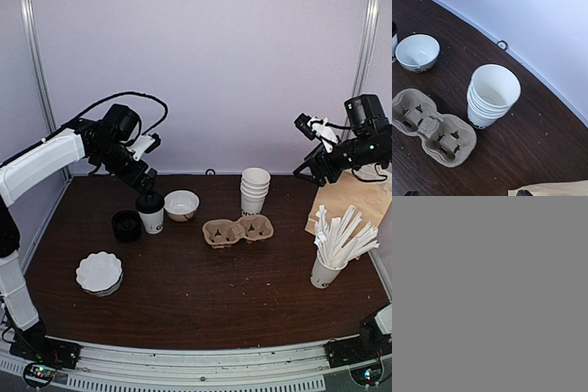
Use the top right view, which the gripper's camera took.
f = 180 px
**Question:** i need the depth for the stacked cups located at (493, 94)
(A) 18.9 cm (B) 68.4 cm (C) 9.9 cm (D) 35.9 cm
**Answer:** D

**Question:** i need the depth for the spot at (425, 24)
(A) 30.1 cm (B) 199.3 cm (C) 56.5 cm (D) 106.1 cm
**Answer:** C

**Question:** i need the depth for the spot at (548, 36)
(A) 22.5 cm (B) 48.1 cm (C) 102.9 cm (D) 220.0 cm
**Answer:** B

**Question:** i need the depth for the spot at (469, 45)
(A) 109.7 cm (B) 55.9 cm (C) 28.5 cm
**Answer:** B

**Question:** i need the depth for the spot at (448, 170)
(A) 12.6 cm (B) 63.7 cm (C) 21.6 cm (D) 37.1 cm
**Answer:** D

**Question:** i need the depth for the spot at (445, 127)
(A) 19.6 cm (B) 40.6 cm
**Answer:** B

